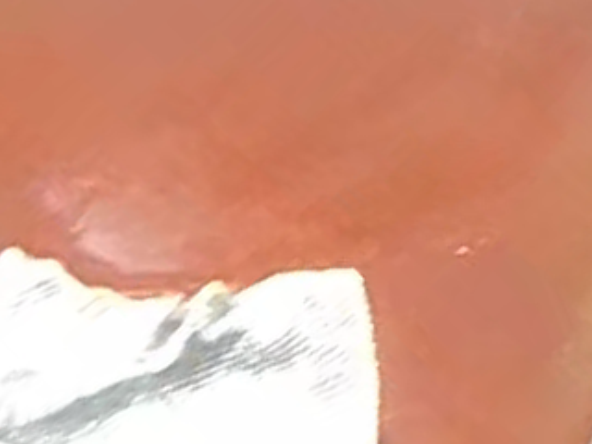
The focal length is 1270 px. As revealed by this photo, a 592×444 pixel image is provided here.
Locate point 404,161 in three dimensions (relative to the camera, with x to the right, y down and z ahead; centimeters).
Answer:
(4.8, -2.7, 56.6)

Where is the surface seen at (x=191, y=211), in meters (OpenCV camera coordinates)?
(-0.045, -0.004, 0.566)

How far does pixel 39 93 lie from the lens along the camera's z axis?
1.963 feet

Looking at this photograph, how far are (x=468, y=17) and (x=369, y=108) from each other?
64 millimetres

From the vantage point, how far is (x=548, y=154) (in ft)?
1.82

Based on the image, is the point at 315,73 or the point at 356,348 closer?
the point at 356,348

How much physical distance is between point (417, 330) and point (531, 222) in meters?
0.07

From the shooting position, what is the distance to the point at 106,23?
24.06 inches

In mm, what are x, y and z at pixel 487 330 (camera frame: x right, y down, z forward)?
(81, 46, 531)

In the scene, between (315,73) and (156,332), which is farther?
(315,73)

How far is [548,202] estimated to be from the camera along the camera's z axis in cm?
54.7

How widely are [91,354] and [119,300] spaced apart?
3.0 centimetres

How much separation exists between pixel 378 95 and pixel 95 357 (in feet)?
0.57

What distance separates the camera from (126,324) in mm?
523

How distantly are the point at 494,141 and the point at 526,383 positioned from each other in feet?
0.37

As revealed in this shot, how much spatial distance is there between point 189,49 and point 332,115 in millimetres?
75

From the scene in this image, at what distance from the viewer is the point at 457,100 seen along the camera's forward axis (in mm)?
573

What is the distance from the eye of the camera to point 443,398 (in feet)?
1.71

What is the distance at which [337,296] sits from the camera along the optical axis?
0.54 metres

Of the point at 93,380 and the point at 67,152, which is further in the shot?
the point at 67,152

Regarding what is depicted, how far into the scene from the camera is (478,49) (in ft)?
1.90
